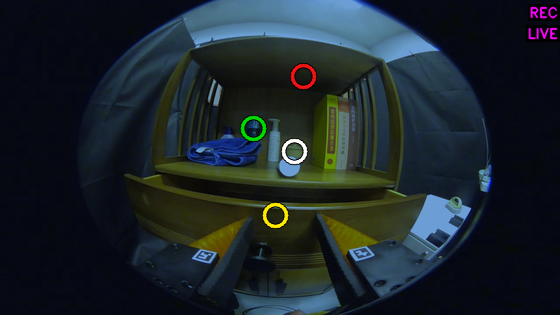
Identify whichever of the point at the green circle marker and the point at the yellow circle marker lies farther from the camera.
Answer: point at the green circle marker
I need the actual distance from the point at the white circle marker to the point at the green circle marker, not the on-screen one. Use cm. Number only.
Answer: 19.7
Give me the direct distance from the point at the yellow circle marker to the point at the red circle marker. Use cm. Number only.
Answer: 54.2
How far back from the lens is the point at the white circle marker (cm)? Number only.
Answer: 52.0
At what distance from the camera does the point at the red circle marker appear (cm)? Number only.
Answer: 44.8
